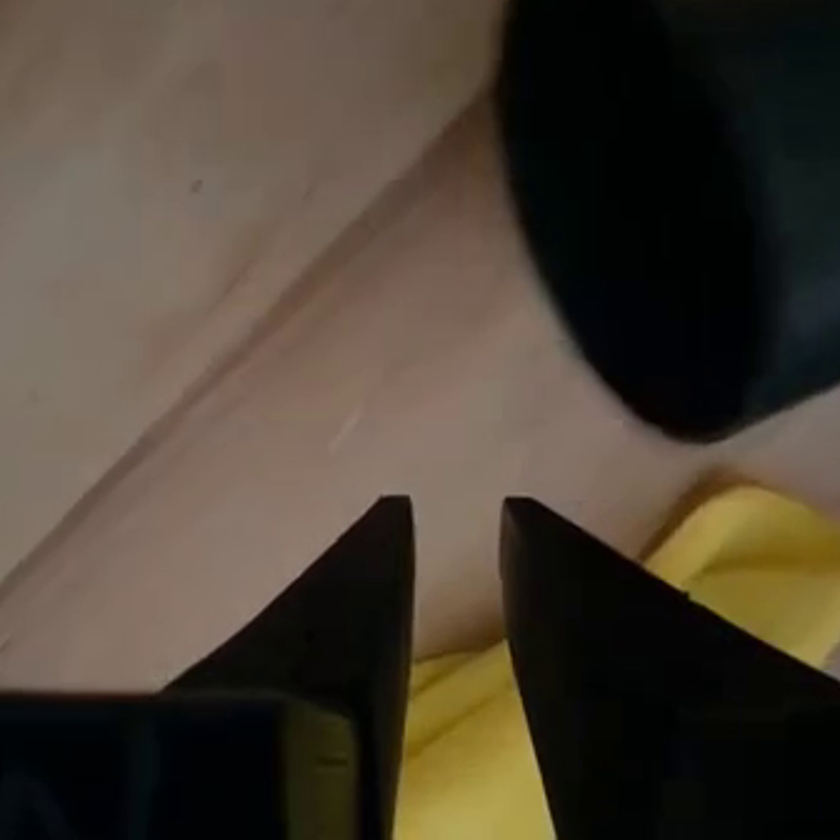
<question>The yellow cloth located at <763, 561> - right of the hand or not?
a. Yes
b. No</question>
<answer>a. Yes</answer>
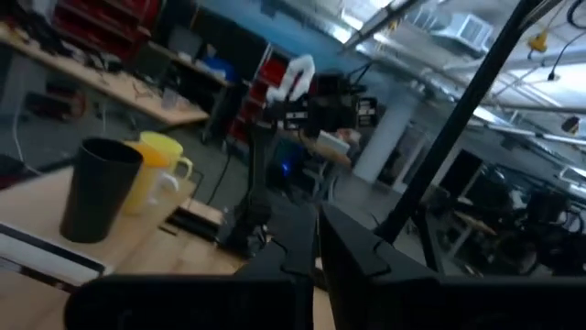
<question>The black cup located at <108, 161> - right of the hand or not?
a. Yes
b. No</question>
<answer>b. No</answer>
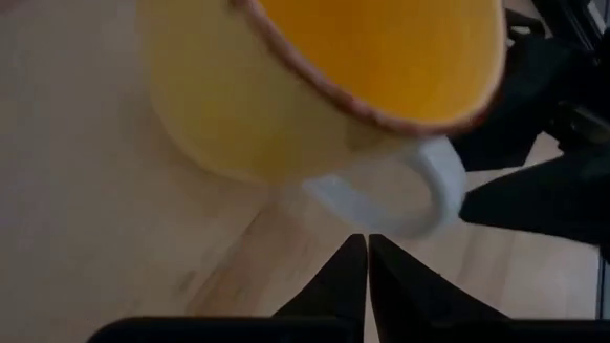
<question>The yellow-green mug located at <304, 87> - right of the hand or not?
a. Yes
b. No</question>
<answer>b. No</answer>
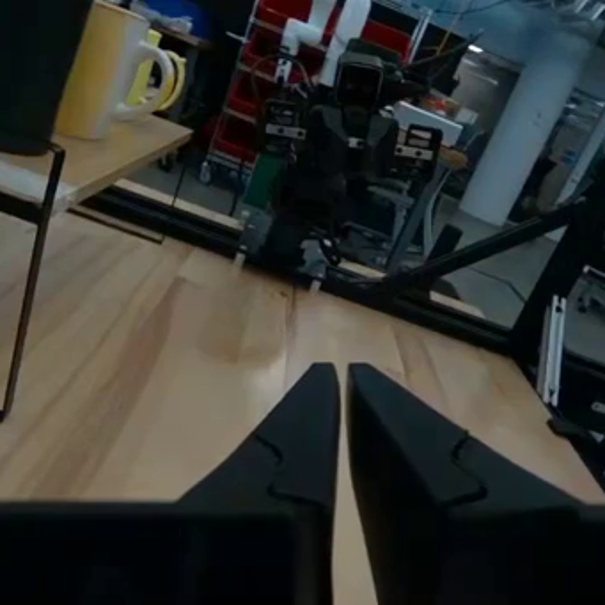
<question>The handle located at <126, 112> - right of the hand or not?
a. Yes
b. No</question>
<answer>b. No</answer>
